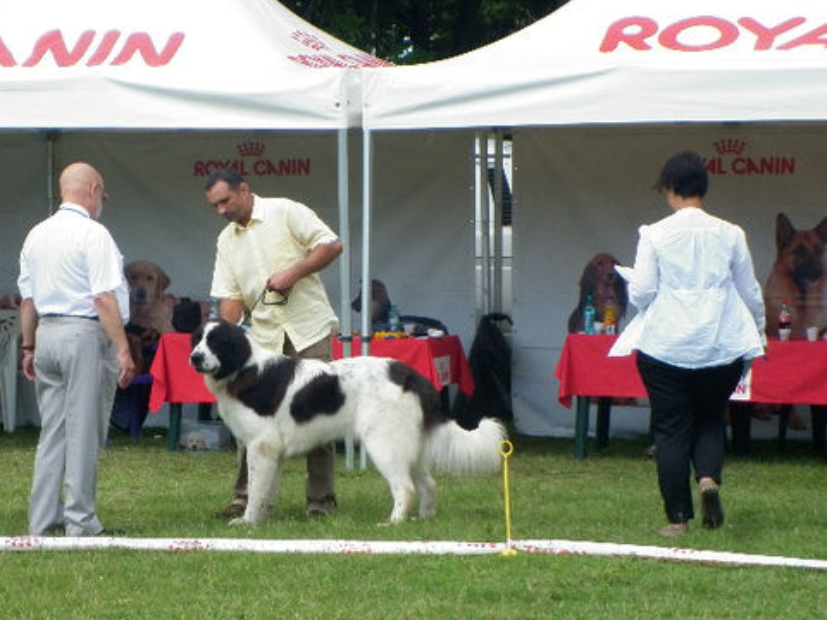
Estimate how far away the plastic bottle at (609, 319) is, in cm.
2551.5
